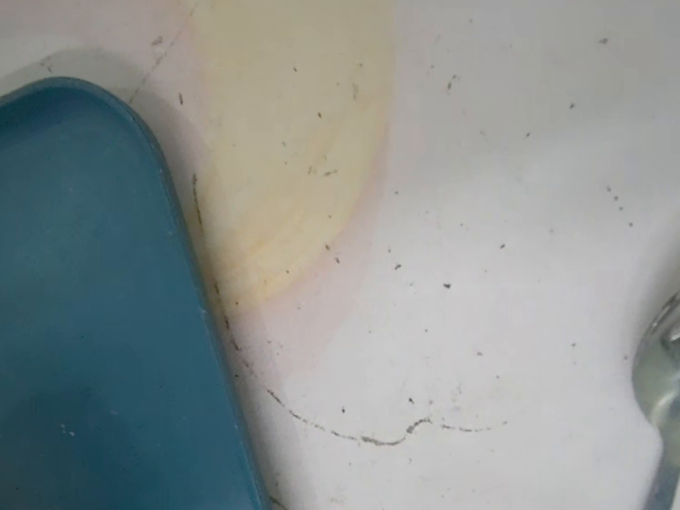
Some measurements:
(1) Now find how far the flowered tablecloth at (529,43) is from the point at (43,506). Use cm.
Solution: Approximately 21.9 centimeters
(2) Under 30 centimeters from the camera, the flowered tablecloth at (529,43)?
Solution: Yes
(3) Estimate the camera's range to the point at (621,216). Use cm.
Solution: Approximately 16.7 centimeters
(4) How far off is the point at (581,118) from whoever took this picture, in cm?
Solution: Approximately 17.0 centimeters
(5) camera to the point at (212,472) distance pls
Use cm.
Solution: Approximately 20.0 centimeters
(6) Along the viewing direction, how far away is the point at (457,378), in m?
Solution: Approximately 0.179 meters
